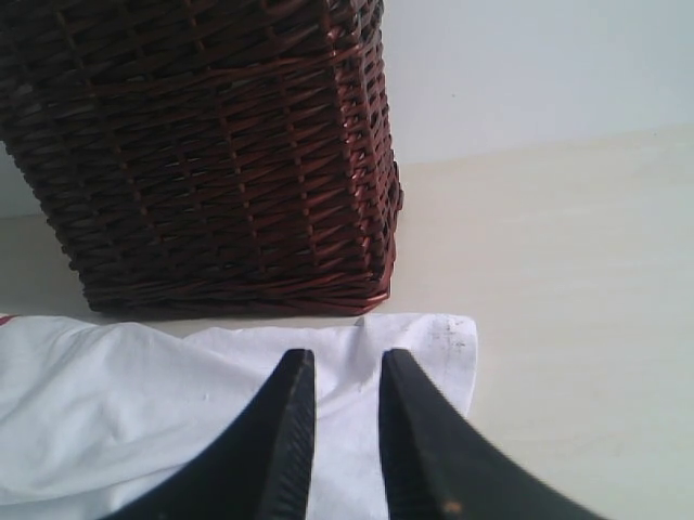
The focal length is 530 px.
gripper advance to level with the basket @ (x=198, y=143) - 27.0 centimetres
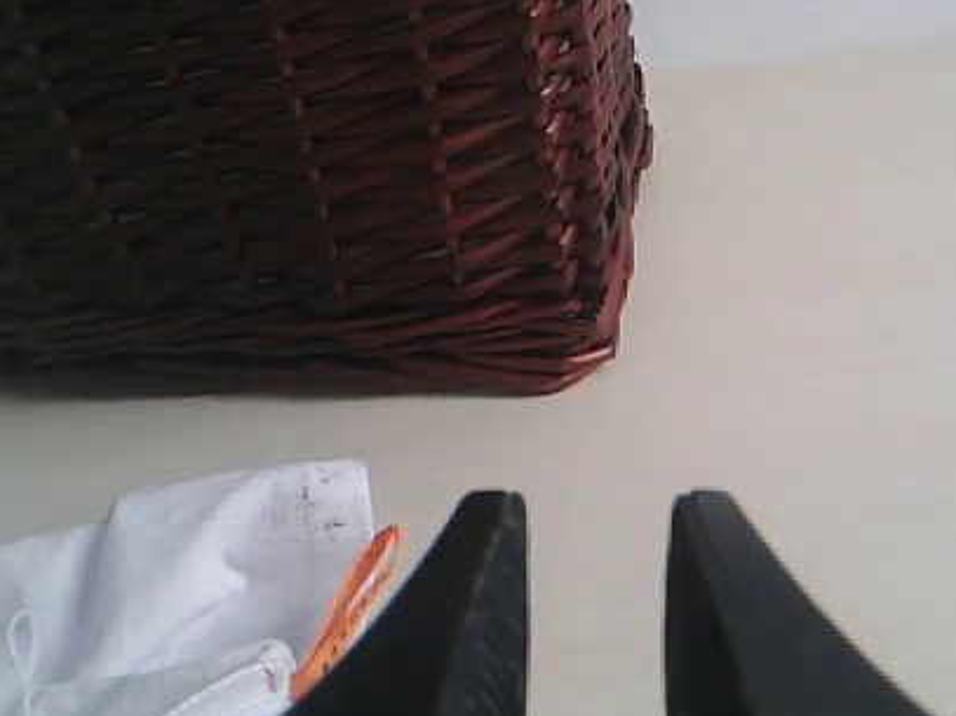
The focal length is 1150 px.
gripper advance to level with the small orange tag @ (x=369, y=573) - 18.5 centimetres
